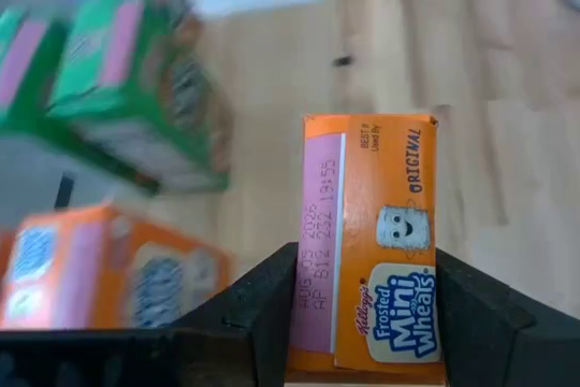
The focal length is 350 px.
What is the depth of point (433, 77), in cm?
44.0
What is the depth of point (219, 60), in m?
0.319
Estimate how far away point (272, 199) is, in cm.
26.5
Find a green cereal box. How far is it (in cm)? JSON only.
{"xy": [129, 91], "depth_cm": 17.0}
